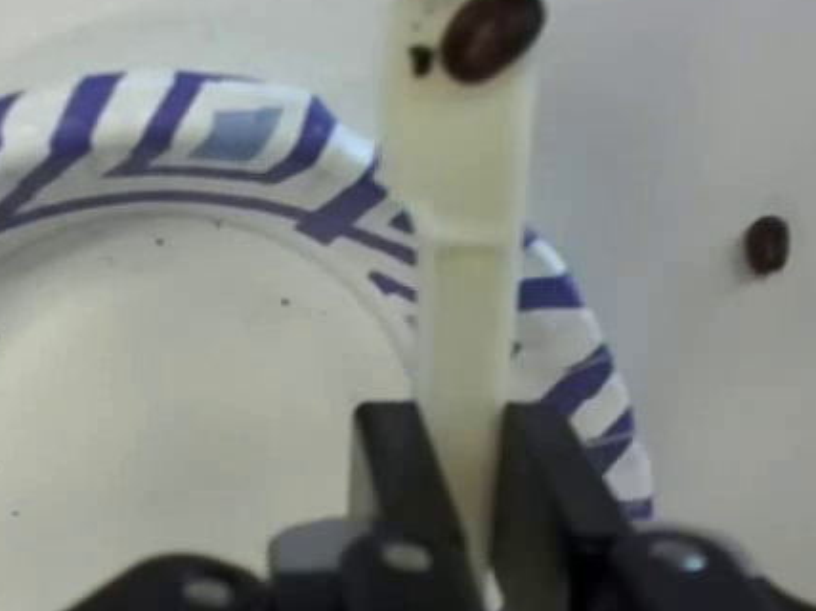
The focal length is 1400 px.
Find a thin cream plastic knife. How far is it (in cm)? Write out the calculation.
Position in the image: (457, 126)
Opposite edges: (384, 105), (533, 117)
Apparent size = sqrt((533 - 384)**2 + (117 - 105)**2) = 149 px
True size ~ 1.7 cm
Depth = focal length * true size / apparent size = 1400 * 1.7 / 149 = 16.0 cm
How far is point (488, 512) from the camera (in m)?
0.17
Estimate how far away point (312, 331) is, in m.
0.24
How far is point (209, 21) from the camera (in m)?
0.23
